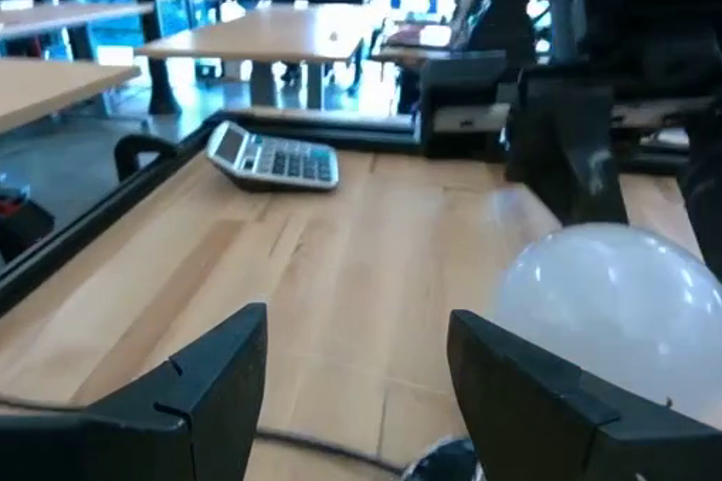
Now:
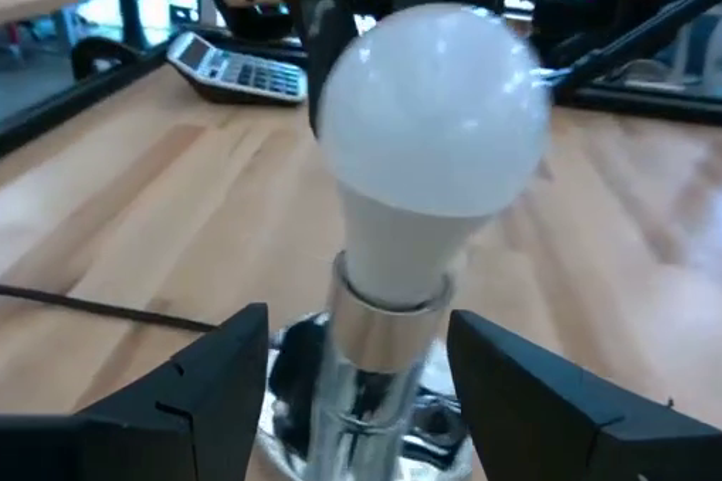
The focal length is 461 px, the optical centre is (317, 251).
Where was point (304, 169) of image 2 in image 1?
[344, 266]
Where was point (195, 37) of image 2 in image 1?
[229, 126]
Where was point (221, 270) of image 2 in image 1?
[273, 393]
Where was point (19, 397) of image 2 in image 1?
out of view
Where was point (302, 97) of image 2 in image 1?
[335, 182]
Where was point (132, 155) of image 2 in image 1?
[177, 259]
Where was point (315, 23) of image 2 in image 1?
moved
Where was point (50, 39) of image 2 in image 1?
[87, 104]
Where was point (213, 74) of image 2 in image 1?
[248, 165]
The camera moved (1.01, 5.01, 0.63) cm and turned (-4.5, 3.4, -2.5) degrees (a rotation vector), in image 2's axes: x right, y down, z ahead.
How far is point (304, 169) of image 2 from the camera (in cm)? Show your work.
In image 1: (344, 266)
Lens distortion: small
Without the rotation = (344, 266) rotated by (4.5, -3.4, 2.5) degrees = (317, 230)
Disparity in y = 230 - 169 = 61 px
Pixels from centre = 230 - 251 = -21 px
Depth = (focal length * move down - pixels from centre * move ahead) / disparity = (461 * 5.01 - (-21) * 0.63) / 61 = (2309.61 - (-13.23)) / 61 = 2322.84 / 61 = 38.1 cm
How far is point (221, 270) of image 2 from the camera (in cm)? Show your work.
In image 1: (273, 393)
Lens distortion: small
Without the rotation = (273, 393) rotated by (4.5, -3.4, 2.5) degrees = (241, 353)
Disparity in y = 353 - 270 = 83 px
Pixels from centre = 353 - 251 = 102 px
Depth = (focal length * move down - pixels from centre * move ahead) / disparity = (461 * 5.01 - 102 * 0.63) / 83 = (2309.61 - 64.26) / 83 = 2245.35 / 83 = 27.1 cm
